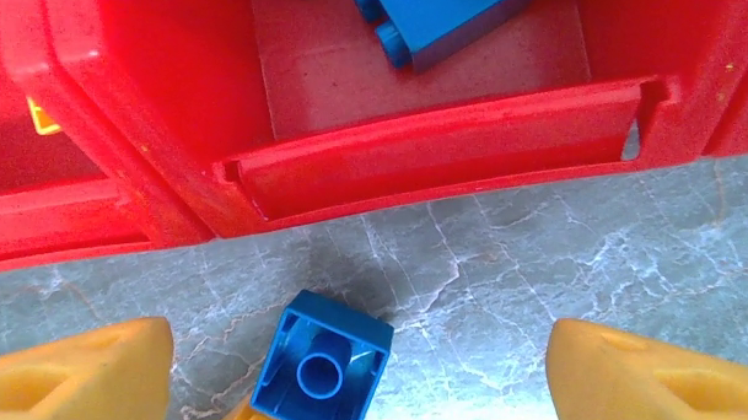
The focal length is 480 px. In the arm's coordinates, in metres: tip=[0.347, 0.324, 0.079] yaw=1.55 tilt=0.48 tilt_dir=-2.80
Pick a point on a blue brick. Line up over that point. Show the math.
Blue brick: at (328, 353)
Going straight down, the gripper lands at: (395, 270)
Offset right in the picture ≈ -0.017 m
Offset up in the picture ≈ -0.019 m
Picture right, in the arm's axes = (cos(yaw), sin(yaw)) = (cos(1.55), sin(1.55)) = (0.021, 1.000)
Picture up, in the arm's axes = (-sin(yaw), cos(yaw)) = (-1.000, 0.021)
Move = offset right × picture right + offset up × picture up = -0.017 × (0.021, 1.000) + (-0.019) × (-1.000, 0.021) = (0.019, -0.017) m
New position = tip + move = (0.347, 0.324) + (0.019, -0.017) = (0.366, 0.307) m
Length of the move = √(0.019² + (-0.017)²) = 0.025 m
Lined up already (within 0.02 m)? 0.025 ≥ 0.02, so no
